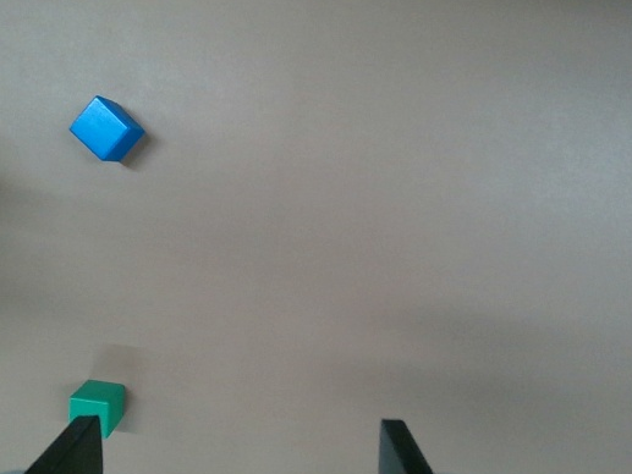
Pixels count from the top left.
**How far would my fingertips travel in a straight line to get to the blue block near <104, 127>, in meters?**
0.429m

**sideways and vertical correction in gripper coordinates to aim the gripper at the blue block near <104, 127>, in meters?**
left by 0.169m, then up by 0.159m

